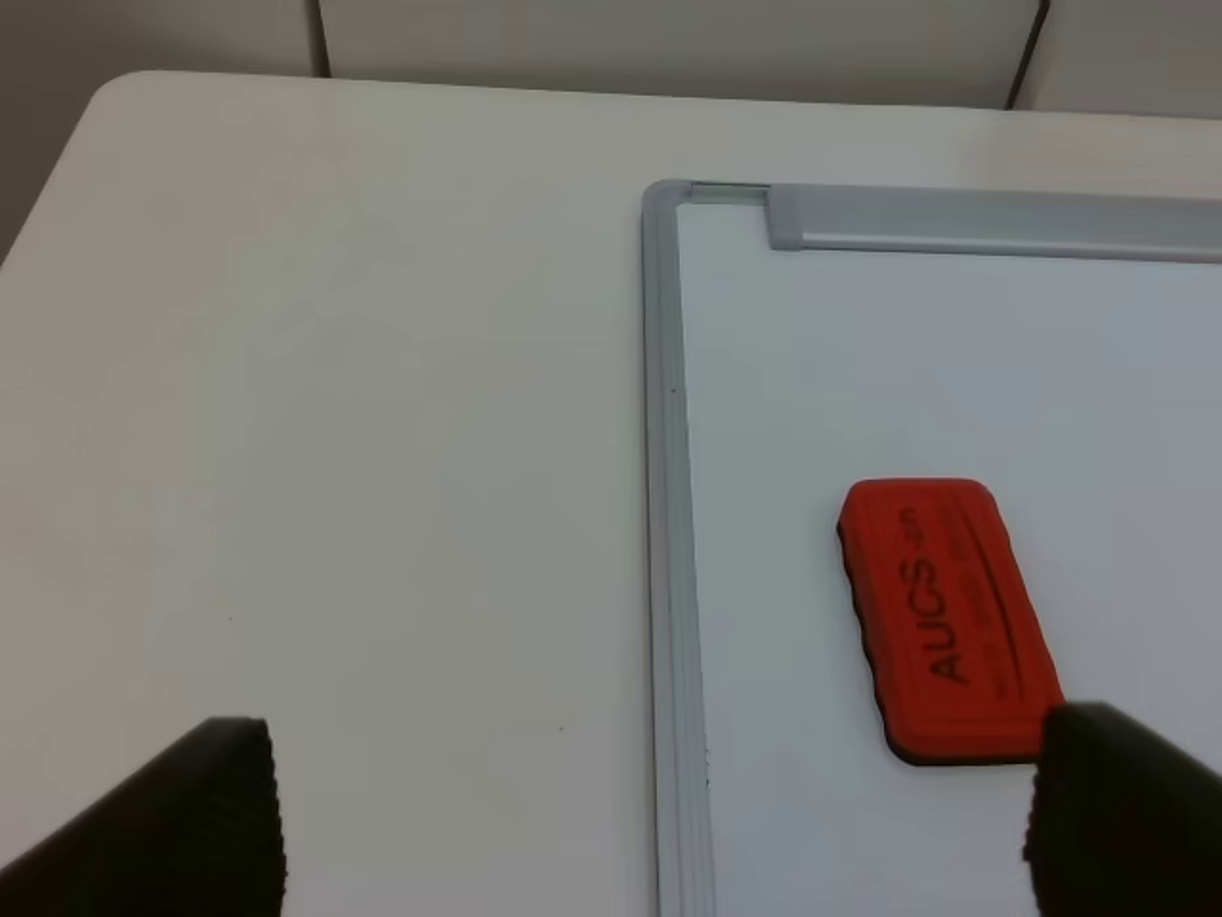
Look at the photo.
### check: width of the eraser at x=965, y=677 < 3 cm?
no

